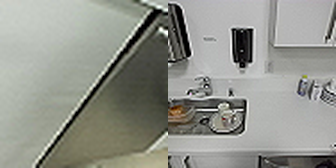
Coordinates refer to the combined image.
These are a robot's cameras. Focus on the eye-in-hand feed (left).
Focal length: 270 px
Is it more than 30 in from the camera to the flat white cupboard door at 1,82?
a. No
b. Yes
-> a
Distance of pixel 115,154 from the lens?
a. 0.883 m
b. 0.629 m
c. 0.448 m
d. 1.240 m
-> d
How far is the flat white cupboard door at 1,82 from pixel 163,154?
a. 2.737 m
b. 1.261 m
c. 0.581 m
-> b
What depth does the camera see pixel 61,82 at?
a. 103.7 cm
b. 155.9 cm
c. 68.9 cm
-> c
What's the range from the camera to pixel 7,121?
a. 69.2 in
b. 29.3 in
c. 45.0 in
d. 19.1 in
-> b
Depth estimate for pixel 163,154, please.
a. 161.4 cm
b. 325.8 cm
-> a
